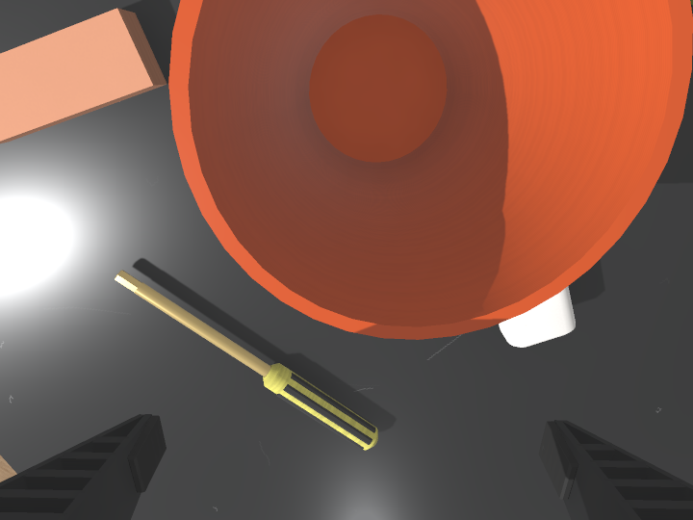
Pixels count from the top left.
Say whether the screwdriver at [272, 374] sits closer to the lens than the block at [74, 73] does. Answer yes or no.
no
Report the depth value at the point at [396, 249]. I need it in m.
Close to 0.114 m.
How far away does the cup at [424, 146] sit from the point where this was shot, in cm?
16.9 cm, roughly.
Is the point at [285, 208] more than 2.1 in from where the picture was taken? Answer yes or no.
yes
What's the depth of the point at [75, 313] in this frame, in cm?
The depth is 20.7 cm.
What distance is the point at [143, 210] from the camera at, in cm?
Maybe 18.7 cm.
